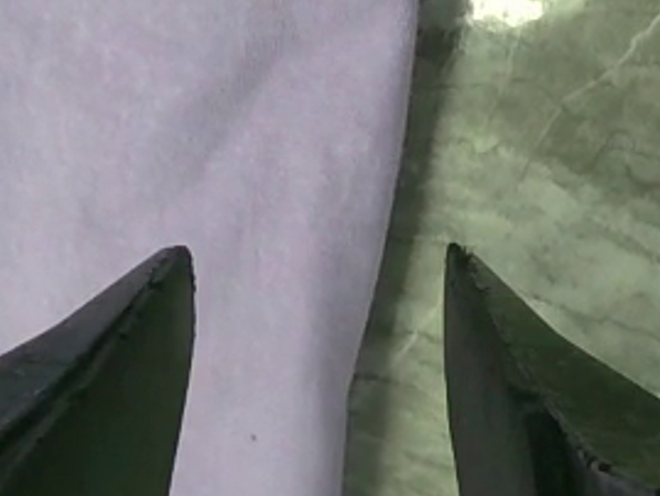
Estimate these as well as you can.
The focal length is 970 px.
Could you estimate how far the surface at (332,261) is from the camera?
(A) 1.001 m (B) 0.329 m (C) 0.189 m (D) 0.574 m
(C) 0.189 m
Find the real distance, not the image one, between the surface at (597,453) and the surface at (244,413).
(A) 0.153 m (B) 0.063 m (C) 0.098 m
(A) 0.153 m
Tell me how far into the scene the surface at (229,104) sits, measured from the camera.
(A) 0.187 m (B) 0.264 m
(A) 0.187 m
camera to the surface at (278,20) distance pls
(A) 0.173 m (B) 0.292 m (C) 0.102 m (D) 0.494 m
(A) 0.173 m
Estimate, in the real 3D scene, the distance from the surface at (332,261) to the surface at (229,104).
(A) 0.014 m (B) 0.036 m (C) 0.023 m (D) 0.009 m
(B) 0.036 m
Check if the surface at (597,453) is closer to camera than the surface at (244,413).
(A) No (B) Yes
(B) Yes
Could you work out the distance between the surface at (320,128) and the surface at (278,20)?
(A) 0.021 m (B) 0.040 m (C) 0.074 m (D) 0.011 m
(A) 0.021 m
